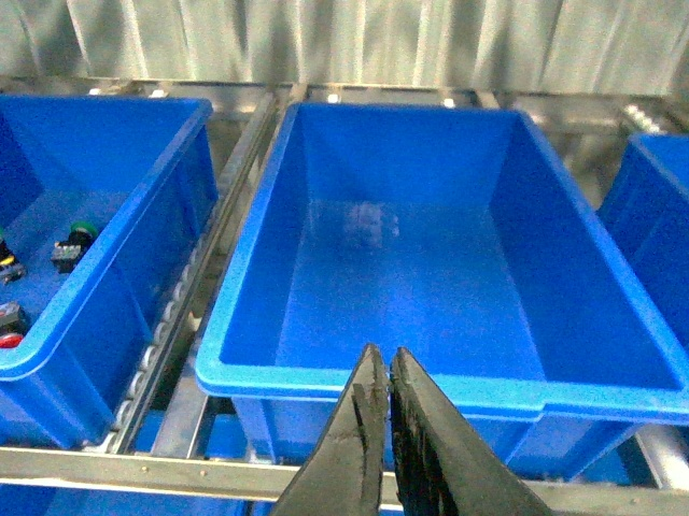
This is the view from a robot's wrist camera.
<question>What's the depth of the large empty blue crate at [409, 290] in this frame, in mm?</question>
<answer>Approx. 595 millimetres.</answer>
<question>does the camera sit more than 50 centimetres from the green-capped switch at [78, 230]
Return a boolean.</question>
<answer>True</answer>
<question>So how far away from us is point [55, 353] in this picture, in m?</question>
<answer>Approx. 0.330 metres.</answer>
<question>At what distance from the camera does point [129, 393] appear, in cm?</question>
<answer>Approx. 44.2 centimetres.</answer>
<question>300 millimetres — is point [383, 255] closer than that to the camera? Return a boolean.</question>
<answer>False</answer>
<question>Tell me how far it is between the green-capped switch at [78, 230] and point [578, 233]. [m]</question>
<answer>Approx. 0.655 metres.</answer>
